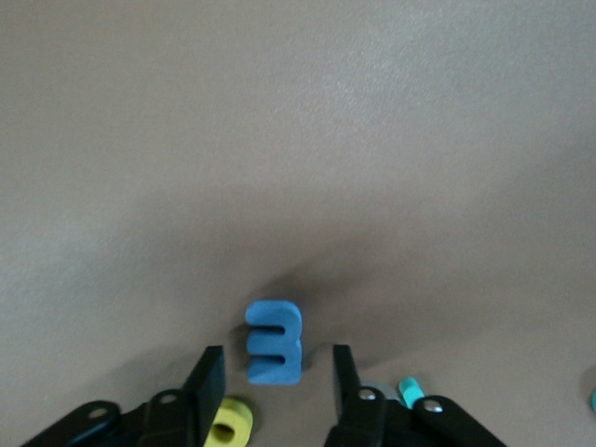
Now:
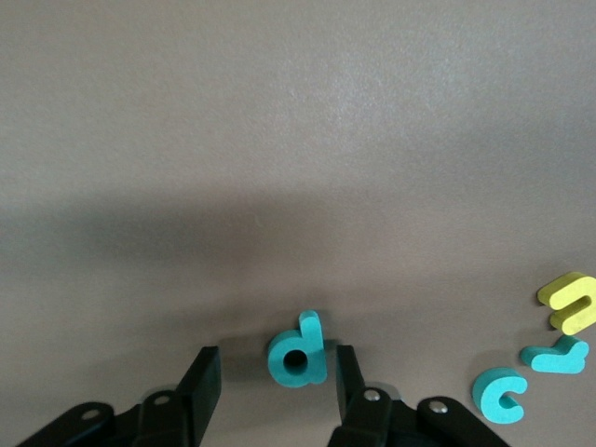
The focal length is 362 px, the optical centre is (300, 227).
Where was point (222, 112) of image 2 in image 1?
[273, 239]
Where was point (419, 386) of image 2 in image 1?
[537, 419]
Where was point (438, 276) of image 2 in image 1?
[518, 313]
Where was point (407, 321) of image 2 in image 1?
[503, 363]
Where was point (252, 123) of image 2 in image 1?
[302, 239]
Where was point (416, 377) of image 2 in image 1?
[531, 411]
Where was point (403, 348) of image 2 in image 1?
[508, 388]
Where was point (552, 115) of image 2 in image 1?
[582, 130]
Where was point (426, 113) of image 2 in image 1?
[455, 174]
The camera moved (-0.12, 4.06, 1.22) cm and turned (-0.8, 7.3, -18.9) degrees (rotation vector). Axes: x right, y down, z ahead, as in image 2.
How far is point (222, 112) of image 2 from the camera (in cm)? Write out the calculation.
Match in image 1: (273, 239)
Lens distortion: small
With the camera's turn undone = (273, 239) rotated by (0.8, -7.3, 18.9) degrees = (225, 217)
Shift in y = 217 - 112 = 105 px
Pixels from centre = 217 - 227 = -10 px
Depth = (focal length * move down - pixels from centre * move ahead) / shift = (362 * 4.06 - (-10) * 1.22) / 105 = (1469.72 - (-12.2)) / 105 = 1481.92 / 105 = 14.1 cm
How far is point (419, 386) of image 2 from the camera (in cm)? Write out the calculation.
Match in image 1: (537, 419)
Lens distortion: small
With the camera's turn undone = (537, 419) rotated by (0.8, -7.3, 18.9) degrees = (408, 456)
Shift in y = 456 - 386 = 70 px
Pixels from centre = 456 - 227 = 229 px
Depth = (focal length * move down - pixels from centre * move ahead) / shift = (362 * 4.06 - 229 * 1.22) / 70 = (1469.72 - 279.38) / 70 = 1190.34 / 70 = 17.0 cm
